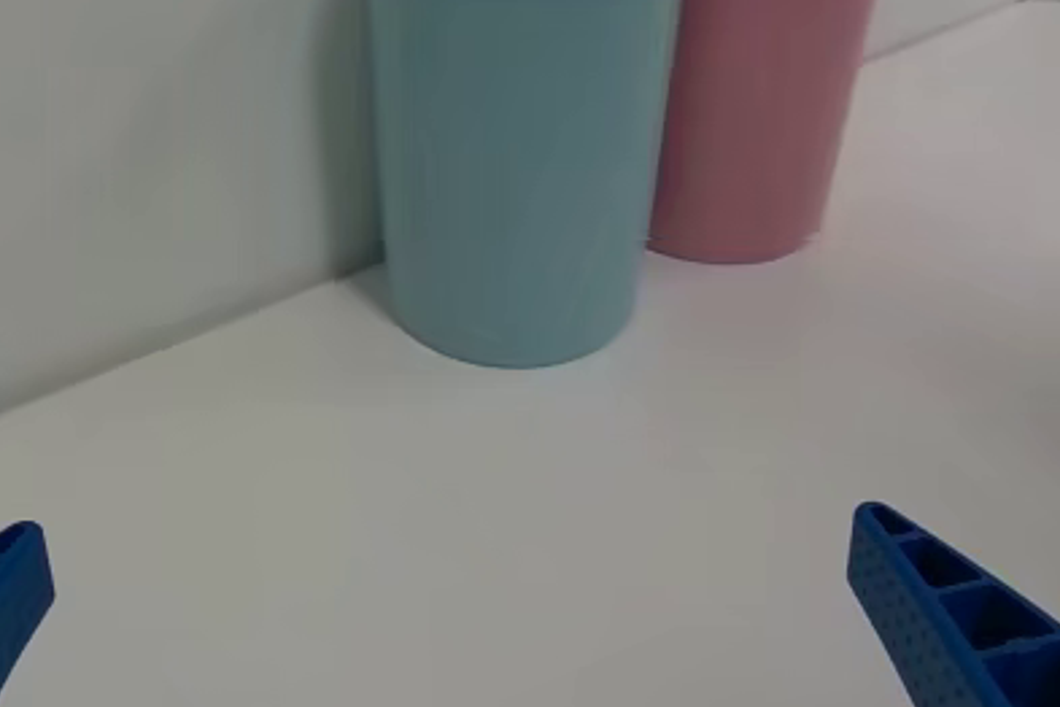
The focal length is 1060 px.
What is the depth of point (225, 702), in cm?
40.3
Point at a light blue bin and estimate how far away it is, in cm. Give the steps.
Position in the image: (527, 117)
Endpoints: (376, 124), (662, 124)
Apparent size = 662 - 376 = 286 px
Physical size ≈ 14.5 cm
Depth = focal length × physical size / apparent size = 1060 × 14.5 / 286 = 53.7 cm
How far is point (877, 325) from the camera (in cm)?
60.3
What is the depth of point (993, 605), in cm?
12.5
